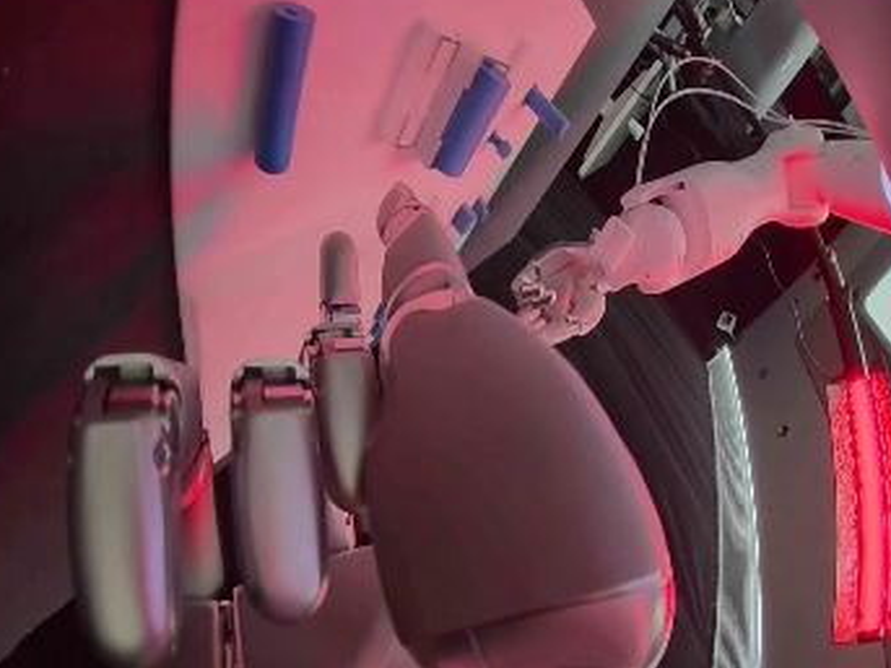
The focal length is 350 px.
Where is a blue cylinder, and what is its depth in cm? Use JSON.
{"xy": [289, 32], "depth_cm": 8.7}
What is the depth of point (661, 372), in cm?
171.9
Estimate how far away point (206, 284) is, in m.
0.15
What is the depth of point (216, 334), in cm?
17.7
